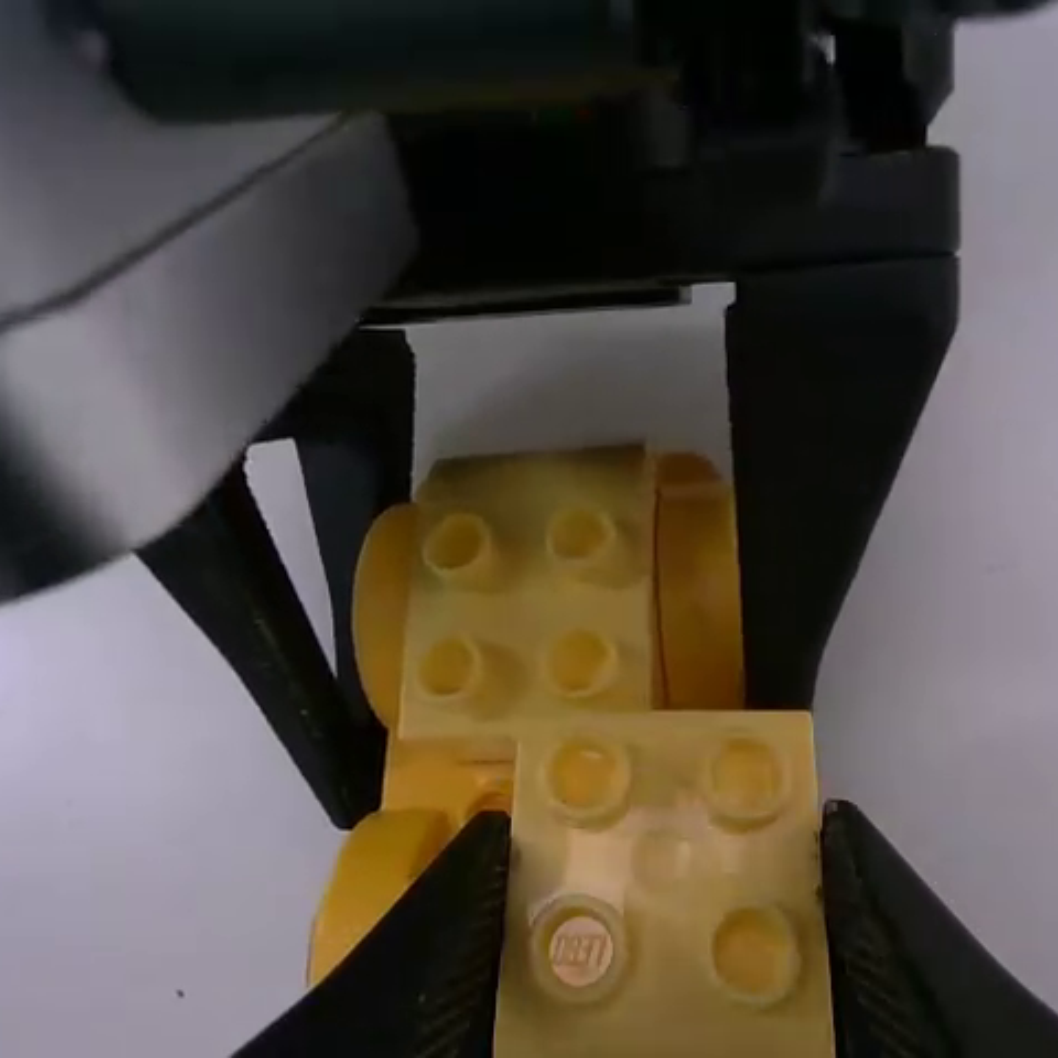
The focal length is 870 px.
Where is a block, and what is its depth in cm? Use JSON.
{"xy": [666, 931], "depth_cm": 8.3}
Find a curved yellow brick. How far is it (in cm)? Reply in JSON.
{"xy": [386, 552], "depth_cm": 11.6}
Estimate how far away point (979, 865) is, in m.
0.127
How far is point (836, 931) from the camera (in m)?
0.083
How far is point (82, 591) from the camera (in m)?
0.164
